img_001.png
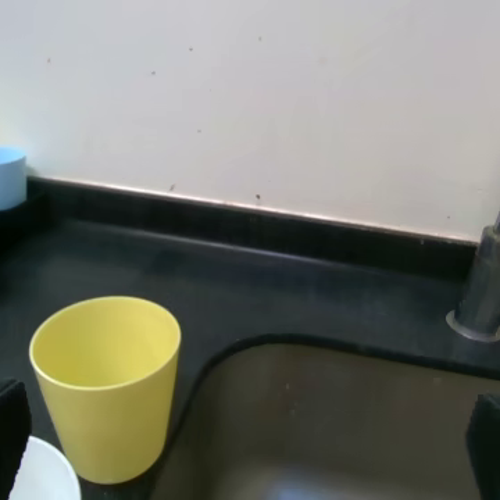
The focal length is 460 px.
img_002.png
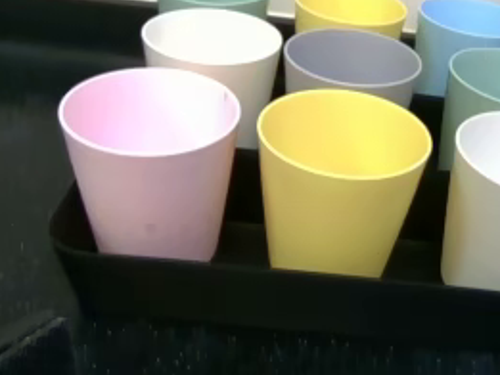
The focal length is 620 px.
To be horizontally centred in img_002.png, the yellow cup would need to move left.
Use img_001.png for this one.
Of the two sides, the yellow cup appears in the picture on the left.
